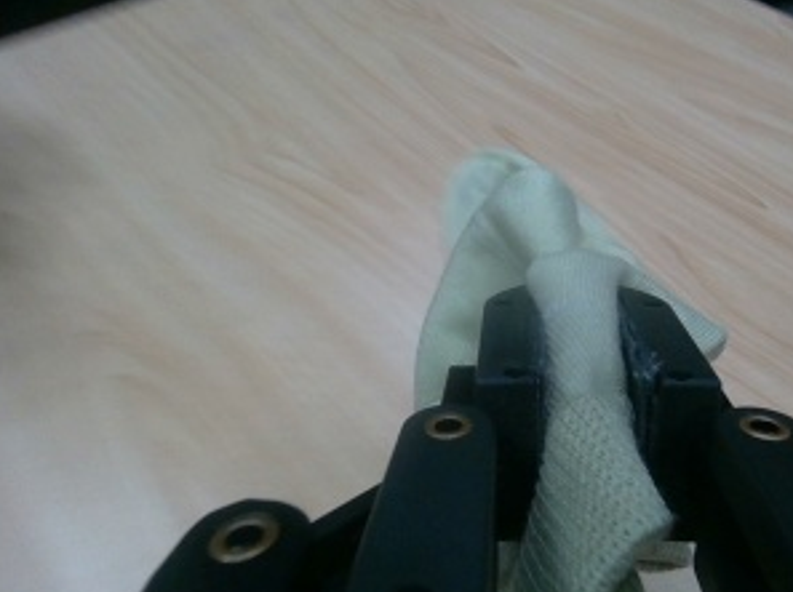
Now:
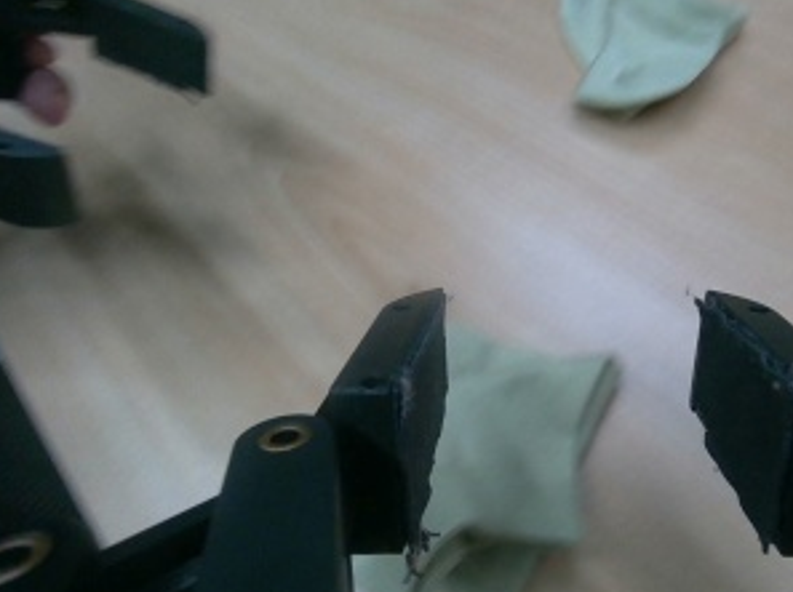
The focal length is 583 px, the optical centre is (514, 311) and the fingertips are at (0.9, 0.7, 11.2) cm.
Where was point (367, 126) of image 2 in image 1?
[220, 322]
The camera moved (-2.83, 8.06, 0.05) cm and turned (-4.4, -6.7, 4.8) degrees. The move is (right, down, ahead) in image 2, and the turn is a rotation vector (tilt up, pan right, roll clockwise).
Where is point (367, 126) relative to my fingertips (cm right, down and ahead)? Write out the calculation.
Match in image 1: (220, 322)
Lens distortion: small
With the camera's turn undone = (220, 322) rotated by (4.4, 6.7, -4.8) degrees = (301, 298)
Disparity in y = 298 - 126 = 172 px
Pixels from centre = 298 - 311 = -13 px
Depth = (focal length × move down - pixels from centre × move ahead) / disparity = (583 × 8.06 - (-13) × 0.05) / 172 = (4698.98 - (-0.65)) / 172 = 4699.63 / 172 = 27.3 cm
Right of the camera = (x - centre x) × depth / focal length = (367 - 514) × 27.3 / 583 = -6.9 cm
Down from the camera = (y - centre y) × depth / focal length = (126 - 311) × 27.3 / 583 = -8.7 cm
From the fingertips = (right, down, depth) - fingertips = (-6.9, -8.7, 27.3) - (0.9, 0.7, 11.2) = (-7.8, -9.4, 16.1) cm
Is that point where the fingertips would close? no
